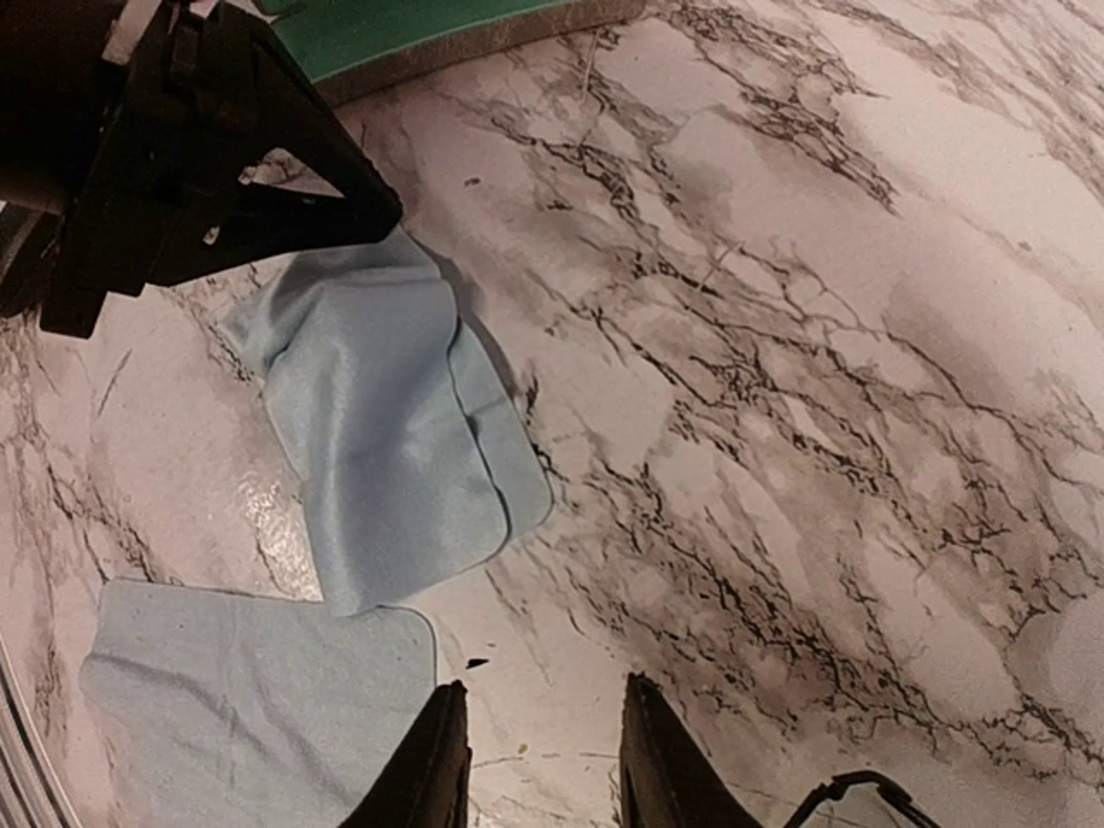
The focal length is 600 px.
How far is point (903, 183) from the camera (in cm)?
17.1
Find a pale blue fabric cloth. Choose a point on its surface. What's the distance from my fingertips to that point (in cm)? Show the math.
Where the fingertips would meet: pixel (544, 711), depth ≈ 9.4 cm
Pale blue fabric cloth: pixel (388, 406), depth ≈ 16.0 cm
Ahead = object depth - fingertip depth = 16.0 - 9.4 = 6.6 cm
Right of the fingertips ≈ -4.2 cm
Down from the fingertips ≈ -5.3 cm
Total distance = √(ahead² + right² + down²) = √(6.6² + (-4.2)² + (-5.3)²) = 9.4 cm
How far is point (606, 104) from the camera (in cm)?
19.4
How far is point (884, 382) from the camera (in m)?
0.155
